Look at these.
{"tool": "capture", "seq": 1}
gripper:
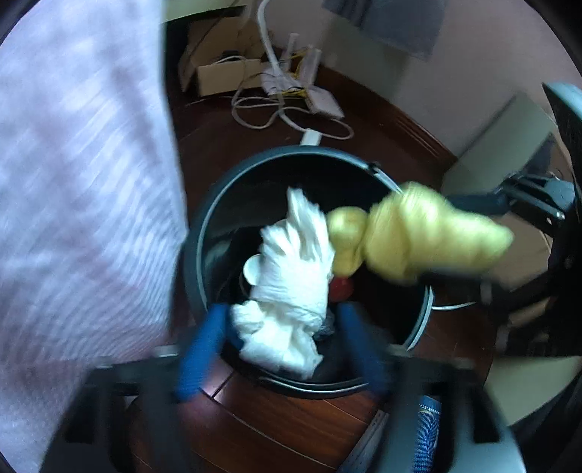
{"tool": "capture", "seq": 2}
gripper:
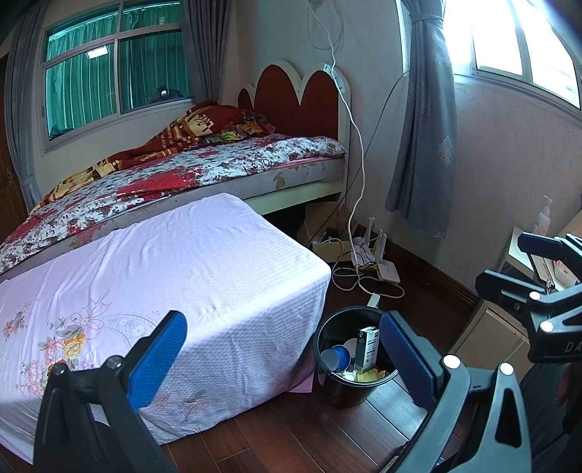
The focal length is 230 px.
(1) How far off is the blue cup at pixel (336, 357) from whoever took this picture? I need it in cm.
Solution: 55.7 cm
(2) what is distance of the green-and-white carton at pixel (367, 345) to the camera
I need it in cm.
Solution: 54.1 cm
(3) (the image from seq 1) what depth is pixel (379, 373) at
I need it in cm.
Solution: 6.5 cm
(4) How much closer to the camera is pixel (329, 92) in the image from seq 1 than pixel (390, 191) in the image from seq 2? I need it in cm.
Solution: 24.3 cm
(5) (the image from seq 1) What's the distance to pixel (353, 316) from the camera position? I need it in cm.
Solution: 10.0 cm
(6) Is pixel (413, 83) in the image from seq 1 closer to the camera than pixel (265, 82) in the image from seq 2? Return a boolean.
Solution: true
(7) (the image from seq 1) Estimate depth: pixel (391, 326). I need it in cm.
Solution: 22.0 cm
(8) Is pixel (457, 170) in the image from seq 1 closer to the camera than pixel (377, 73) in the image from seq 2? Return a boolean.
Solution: true
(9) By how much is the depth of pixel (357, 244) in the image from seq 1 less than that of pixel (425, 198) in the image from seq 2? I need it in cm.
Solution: 61.3 cm
